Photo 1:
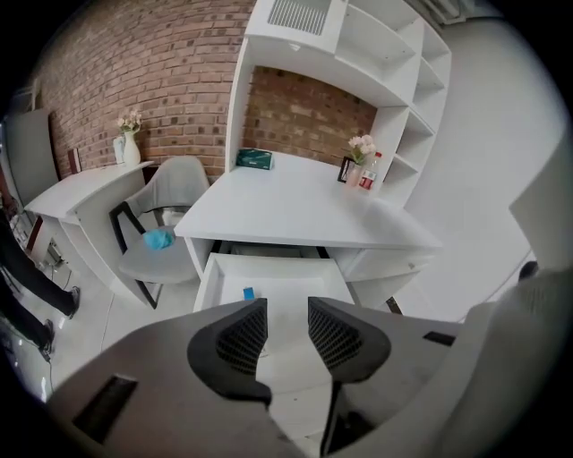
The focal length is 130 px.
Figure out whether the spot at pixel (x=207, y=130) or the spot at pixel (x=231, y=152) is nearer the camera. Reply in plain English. Looks like the spot at pixel (x=231, y=152).
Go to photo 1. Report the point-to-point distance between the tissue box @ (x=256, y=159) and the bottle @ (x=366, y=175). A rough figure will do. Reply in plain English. I get 56 cm.
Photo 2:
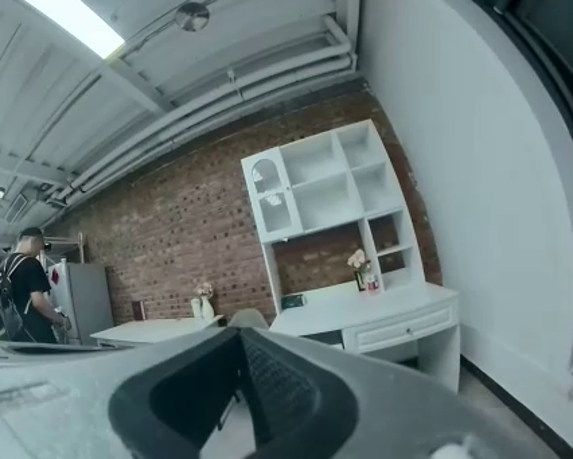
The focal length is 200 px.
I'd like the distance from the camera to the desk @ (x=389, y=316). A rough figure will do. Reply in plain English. Estimated at 97 cm.
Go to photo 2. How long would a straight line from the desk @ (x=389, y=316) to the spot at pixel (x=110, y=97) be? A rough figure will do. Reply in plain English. Close to 283 cm.
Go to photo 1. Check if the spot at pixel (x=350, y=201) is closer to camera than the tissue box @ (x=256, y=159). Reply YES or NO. YES
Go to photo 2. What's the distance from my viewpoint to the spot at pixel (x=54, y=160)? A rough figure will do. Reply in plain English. Roughly 151 cm.
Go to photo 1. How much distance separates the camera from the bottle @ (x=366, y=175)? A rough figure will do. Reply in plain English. The depth is 61 cm.
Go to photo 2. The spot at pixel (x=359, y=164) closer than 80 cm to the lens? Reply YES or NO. NO
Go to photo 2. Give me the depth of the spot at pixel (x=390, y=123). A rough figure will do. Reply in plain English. Estimated at 174 cm.
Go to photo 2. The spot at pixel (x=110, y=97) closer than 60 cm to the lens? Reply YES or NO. NO
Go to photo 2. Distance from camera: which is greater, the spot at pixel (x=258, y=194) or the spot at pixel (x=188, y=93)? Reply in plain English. Farther: the spot at pixel (x=188, y=93)
